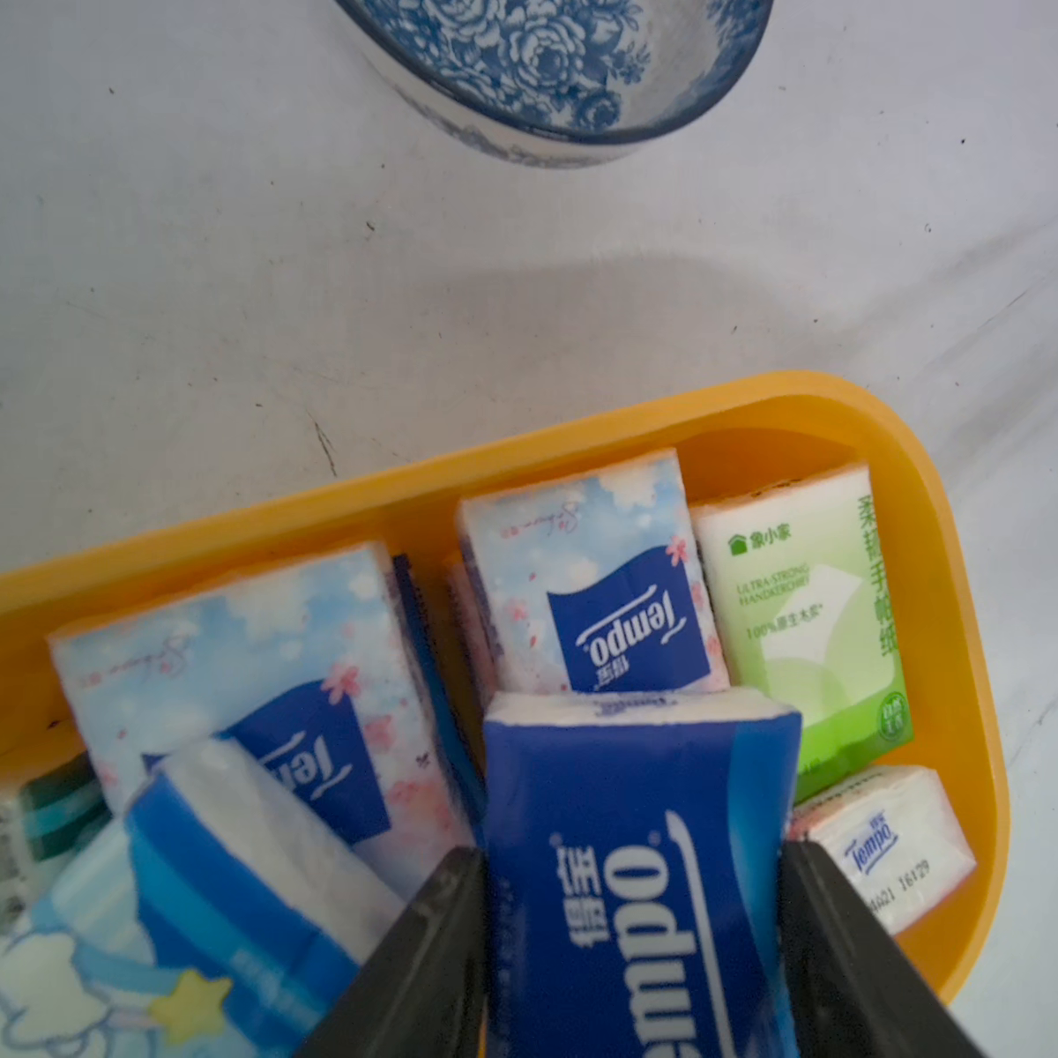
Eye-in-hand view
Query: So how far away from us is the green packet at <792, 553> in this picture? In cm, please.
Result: Approximately 13.7 cm
